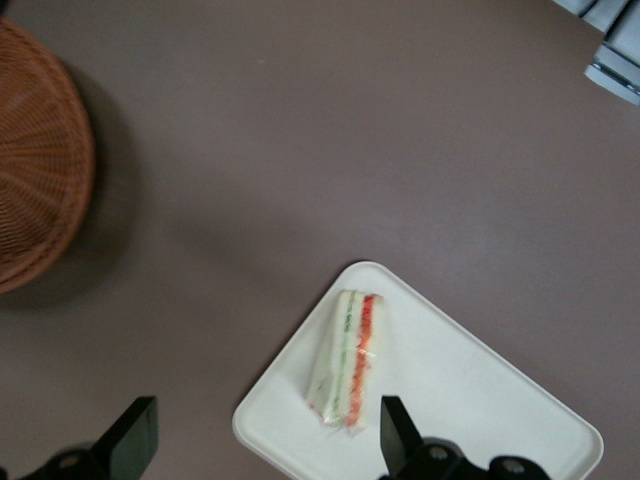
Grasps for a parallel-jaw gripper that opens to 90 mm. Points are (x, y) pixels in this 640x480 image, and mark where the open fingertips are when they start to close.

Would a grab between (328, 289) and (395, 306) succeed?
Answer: No

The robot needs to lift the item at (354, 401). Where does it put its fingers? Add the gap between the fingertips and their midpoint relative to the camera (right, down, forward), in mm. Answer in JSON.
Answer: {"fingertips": [[308, 374], [383, 394]], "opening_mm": 77, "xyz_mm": [23, 138, 383]}

